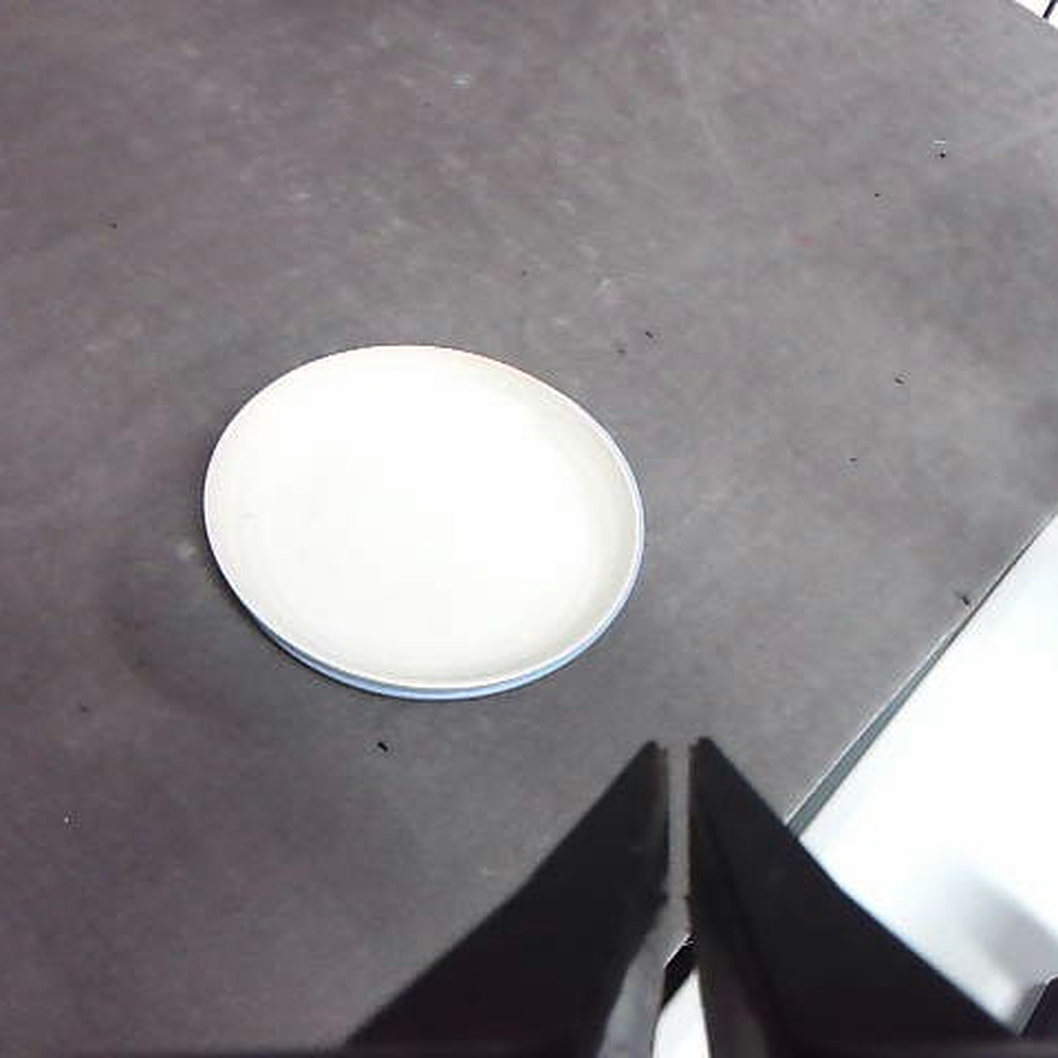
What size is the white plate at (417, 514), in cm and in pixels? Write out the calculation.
Actual size ≈ 20.9 cm
Opposite edges: (206, 523), (642, 523)
Apparent size = 642 - 206 = 436 px
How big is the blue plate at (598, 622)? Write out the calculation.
Actual size ≈ 21.0 cm
Opposite edges: (203, 523), (642, 523)
Apparent size = 642 - 203 = 439 px
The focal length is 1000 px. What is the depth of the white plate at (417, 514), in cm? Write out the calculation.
Depth = focal length · actual size / apparent size = 1000 · 20.9 / 436 = 47.9 cm
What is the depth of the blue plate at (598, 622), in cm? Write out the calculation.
Depth = focal length · actual size / apparent size = 1000 · 21.0 / 439 = 47.8 cm
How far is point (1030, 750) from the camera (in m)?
0.524
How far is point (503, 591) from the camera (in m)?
0.499
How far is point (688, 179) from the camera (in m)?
0.715
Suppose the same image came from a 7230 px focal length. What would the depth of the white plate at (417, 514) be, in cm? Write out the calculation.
Depth = focal length · actual size / apparent size = 7230 · 20.9 / 436 = 346.6 cm
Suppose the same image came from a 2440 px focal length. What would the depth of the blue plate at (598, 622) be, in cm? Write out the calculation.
Depth = focal length · actual size / apparent size = 2440 · 21.0 / 439 = 116.7 cm
